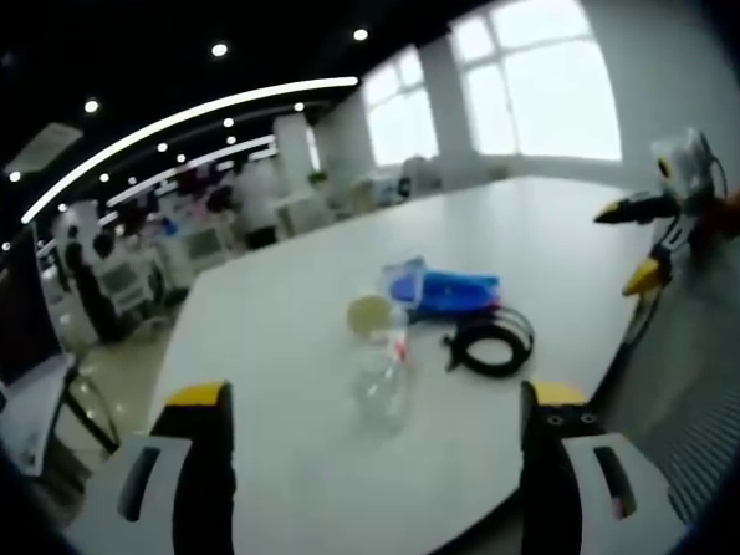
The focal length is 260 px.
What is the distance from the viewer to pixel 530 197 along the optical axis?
1.119m

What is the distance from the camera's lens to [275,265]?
87.1 cm

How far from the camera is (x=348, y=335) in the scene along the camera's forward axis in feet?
1.403

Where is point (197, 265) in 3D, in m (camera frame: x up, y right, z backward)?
(0.107, -1.637, -2.121)

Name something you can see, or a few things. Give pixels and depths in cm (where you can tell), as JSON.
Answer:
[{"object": "clear plastic bottle", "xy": [384, 378]}, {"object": "blue packet", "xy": [450, 289], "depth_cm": 42.3}, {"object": "paper cup", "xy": [370, 316], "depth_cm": 39.8}, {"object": "coiled black cable", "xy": [490, 340]}]

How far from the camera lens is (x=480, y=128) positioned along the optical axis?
2.493 meters

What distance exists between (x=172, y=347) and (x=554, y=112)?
2.976 m

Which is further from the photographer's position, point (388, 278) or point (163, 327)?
point (163, 327)

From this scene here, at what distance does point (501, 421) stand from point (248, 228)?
281.7 centimetres

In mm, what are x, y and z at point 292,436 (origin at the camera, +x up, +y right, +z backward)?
(-184, -90, -259)

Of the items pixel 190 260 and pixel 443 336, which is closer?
pixel 443 336

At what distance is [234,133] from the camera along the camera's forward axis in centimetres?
501.0

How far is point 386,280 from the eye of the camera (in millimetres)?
555

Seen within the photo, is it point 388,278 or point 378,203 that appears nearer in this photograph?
point 388,278

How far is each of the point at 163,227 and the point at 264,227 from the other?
5.438ft

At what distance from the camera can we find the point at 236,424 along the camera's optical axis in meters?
0.277

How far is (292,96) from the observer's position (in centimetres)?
442.0

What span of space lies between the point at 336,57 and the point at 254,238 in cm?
346.3
